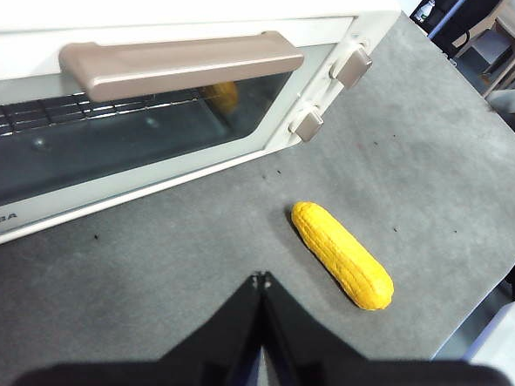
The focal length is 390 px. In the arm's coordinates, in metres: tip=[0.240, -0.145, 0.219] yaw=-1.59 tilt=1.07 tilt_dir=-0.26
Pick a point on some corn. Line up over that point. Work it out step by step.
Corn: pixel (342, 253)
Spot straight below the gripper: below the picture
Gap right in the picture ~ 0.162 m
Gap up in the picture ~ 0.152 m
Picture right, in the arm's axes = (cos(yaw), sin(yaw)) = (cos(-1.59), sin(-1.59)) = (-0.019, -1.000)
Picture up, in the arm's axes = (-sin(yaw), cos(yaw)) = (1.000, -0.019)
Move = gap right * picture right + gap up * picture up = 0.162 * (-0.019, -1.000) + 0.152 * (1.000, -0.019) = (0.149, -0.165) m
Target = tip + move = (0.240, -0.145) + (0.149, -0.165) = (0.389, -0.310) m
Length of the move = sqrt(0.149**2 + (-0.165)**2) = 0.222 m
Lined up before the move (within 0.02 m)? 0.222 >= 0.02, so no
